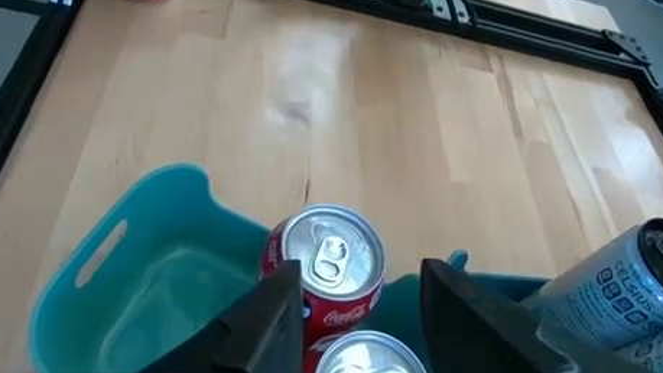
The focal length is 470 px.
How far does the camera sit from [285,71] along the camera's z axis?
497 mm

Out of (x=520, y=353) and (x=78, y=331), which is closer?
(x=520, y=353)

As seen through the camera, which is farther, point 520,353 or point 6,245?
point 6,245

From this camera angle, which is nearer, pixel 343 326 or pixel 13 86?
pixel 343 326

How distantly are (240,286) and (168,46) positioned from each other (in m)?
0.268

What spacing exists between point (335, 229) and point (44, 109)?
0.293 m

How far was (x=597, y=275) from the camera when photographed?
0.273 m

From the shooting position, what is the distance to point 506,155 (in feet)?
1.696

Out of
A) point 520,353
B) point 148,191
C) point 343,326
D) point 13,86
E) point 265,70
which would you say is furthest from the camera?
point 265,70

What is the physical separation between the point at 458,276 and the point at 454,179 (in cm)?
38.7

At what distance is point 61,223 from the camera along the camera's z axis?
13.13 inches

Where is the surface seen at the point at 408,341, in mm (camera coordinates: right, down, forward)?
(51, 103, 309)

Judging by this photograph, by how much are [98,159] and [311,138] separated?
0.610ft

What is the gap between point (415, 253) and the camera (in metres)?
0.405

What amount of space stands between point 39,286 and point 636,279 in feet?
1.184

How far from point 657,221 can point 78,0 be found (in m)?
0.525

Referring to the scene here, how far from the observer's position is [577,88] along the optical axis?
63.8cm

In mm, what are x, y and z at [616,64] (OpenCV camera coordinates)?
(402, -172, 676)

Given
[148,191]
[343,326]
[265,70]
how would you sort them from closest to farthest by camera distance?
[343,326], [148,191], [265,70]

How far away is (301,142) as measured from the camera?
445mm

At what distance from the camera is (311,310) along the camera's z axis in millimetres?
220

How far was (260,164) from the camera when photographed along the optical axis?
0.417 m

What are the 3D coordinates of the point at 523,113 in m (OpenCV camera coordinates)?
(0.230, -0.087, 0.572)
